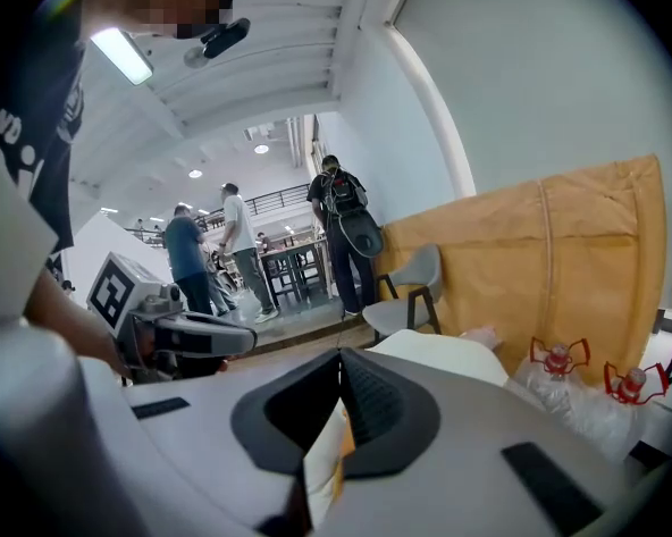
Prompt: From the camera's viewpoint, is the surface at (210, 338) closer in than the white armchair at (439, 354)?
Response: yes

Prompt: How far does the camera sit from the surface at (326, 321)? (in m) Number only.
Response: 1.69

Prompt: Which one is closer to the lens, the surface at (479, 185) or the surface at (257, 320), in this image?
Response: surface at (479, 185)

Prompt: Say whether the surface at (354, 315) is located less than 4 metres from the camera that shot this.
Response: yes

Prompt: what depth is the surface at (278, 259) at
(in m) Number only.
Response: 2.45

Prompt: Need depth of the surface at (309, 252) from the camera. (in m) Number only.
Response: 2.79

